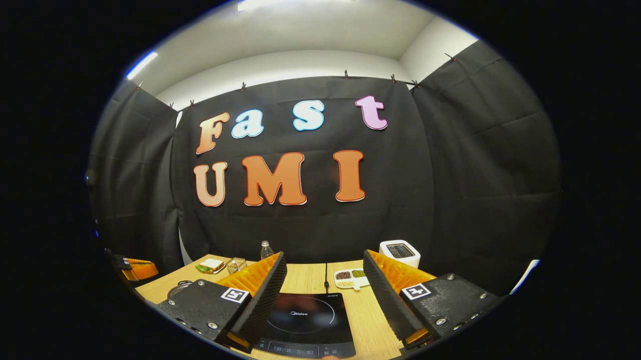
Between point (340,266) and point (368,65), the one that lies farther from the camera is point (368,65).
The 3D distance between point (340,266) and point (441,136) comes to 42.2 inches.
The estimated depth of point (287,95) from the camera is 37.4 inches.
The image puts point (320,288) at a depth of 21.0 inches.
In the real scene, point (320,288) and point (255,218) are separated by 22.3 inches, point to point.
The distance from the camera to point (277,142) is 35.4 inches.
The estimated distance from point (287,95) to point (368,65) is 34.9 inches.
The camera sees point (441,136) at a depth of 30.6 inches.
